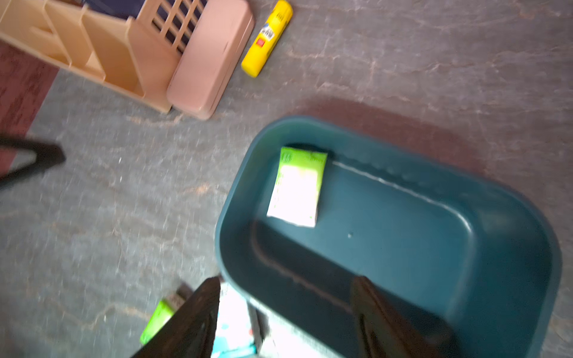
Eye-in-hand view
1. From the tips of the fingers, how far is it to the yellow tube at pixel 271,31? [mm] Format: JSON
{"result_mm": 284}
